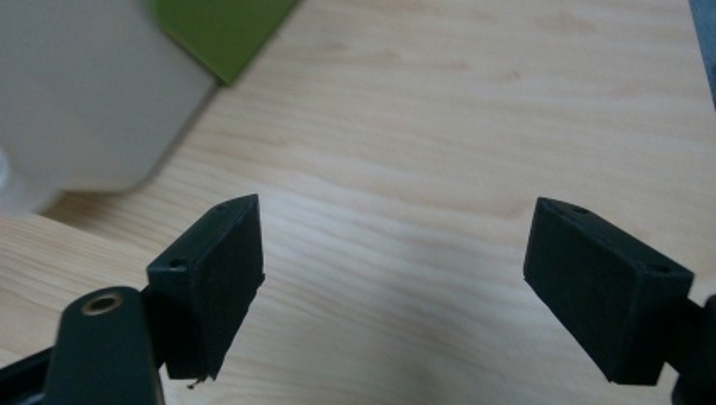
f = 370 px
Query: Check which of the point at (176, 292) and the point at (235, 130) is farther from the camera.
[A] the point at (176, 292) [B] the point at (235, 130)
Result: [B] the point at (235, 130)
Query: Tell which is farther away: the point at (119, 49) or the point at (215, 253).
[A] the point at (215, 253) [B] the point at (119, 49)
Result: [B] the point at (119, 49)
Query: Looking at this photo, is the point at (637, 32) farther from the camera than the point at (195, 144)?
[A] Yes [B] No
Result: [A] Yes
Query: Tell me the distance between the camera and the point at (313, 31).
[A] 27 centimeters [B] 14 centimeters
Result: [A] 27 centimeters
